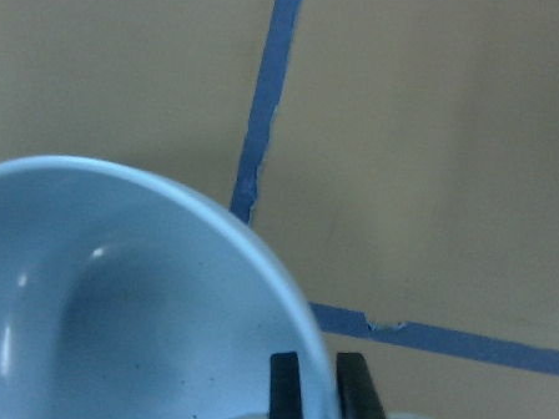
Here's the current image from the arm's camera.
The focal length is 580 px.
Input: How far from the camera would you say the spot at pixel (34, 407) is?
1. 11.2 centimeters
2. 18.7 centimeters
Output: 2.
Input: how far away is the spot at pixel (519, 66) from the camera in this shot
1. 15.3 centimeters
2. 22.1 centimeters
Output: 2.
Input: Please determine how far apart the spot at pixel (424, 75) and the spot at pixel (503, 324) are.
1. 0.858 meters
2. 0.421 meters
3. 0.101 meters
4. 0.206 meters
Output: 3.
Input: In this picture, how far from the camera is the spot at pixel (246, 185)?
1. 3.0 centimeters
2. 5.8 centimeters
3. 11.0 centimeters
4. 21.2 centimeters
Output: 4.
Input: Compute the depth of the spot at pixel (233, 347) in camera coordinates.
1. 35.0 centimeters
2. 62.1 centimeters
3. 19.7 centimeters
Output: 3.
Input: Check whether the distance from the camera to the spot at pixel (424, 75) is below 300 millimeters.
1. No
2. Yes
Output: 2.
